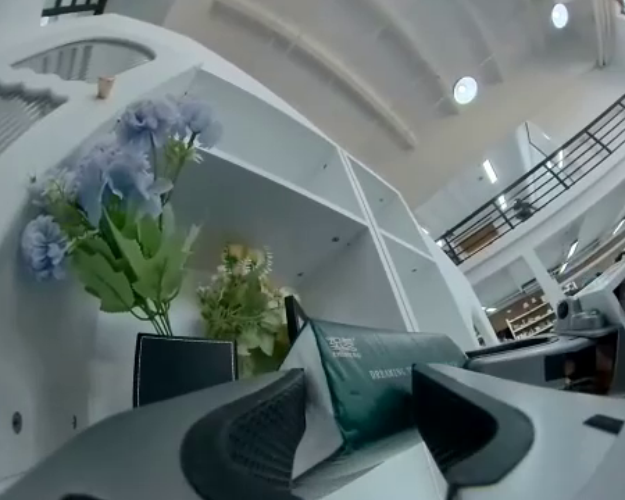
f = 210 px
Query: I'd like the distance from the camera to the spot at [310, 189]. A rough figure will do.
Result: roughly 61 cm
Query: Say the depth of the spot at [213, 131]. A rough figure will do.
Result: roughly 16 cm
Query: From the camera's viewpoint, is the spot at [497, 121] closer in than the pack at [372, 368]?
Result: no
